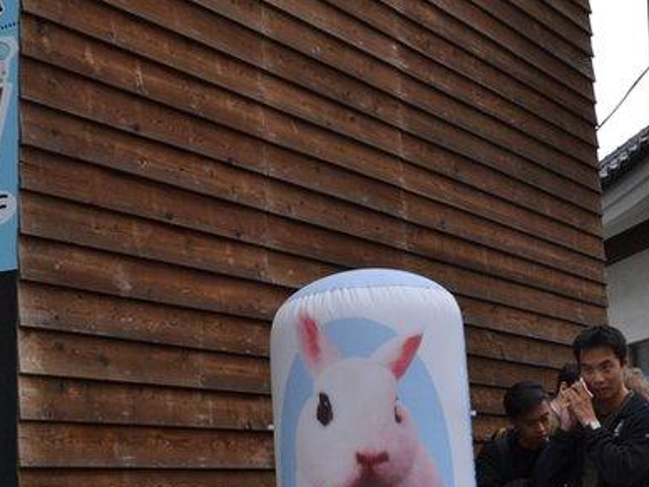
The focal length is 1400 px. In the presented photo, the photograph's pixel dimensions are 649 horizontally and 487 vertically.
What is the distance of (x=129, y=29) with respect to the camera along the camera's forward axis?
297 inches

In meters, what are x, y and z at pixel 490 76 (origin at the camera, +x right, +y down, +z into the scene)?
(1.34, -1.34, 11.33)

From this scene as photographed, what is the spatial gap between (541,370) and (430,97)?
2590 millimetres

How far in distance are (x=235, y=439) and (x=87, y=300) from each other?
1.35m

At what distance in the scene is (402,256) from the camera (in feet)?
31.8

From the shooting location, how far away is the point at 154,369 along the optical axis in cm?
734

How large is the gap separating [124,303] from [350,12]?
3.17 m

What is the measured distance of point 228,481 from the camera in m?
7.73

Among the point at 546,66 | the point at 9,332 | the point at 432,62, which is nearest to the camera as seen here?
the point at 9,332

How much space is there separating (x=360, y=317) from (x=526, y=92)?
250 inches

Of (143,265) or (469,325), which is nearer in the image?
(143,265)

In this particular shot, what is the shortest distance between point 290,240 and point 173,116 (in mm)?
1203

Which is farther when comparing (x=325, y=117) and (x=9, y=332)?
(x=325, y=117)

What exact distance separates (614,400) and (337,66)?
386 cm

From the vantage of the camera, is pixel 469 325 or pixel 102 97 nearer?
pixel 102 97

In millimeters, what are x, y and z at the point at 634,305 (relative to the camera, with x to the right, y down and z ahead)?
(4051, 803, 18066)

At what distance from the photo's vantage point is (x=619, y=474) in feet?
19.2

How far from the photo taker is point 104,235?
7.17m

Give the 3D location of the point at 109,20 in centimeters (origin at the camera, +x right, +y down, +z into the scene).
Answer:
(-111, -115, 742)

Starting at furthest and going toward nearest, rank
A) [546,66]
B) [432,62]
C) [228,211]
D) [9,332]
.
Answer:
[546,66]
[432,62]
[228,211]
[9,332]

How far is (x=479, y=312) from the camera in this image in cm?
1064

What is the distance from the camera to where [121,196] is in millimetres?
7317

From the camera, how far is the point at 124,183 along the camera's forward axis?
24.2 ft
